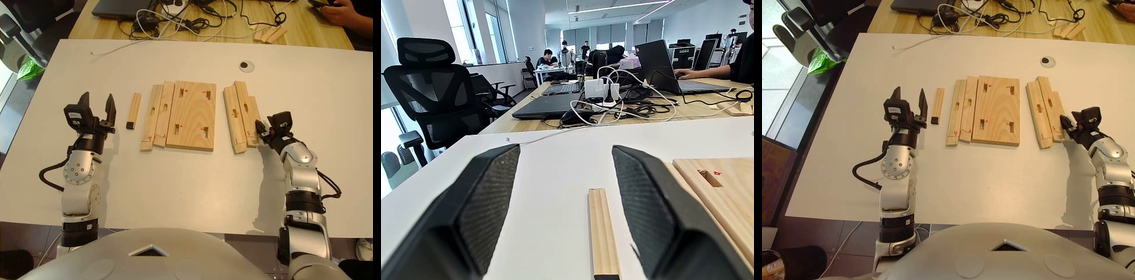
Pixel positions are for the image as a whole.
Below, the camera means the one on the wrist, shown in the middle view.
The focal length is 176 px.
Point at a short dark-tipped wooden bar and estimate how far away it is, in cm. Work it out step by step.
Location: (603, 233)
Edges: (590, 235), (613, 233)
Span in pixels = sqrt((613 - 590)**2 + (235 - 233)**2) = 23 px
True span ~ 2.4 cm
Distance = focal length * true span / span in pixels = 176 * 2.4 / 23 = 18.4 cm
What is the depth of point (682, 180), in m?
0.240
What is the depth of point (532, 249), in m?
0.190
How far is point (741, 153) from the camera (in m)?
0.317
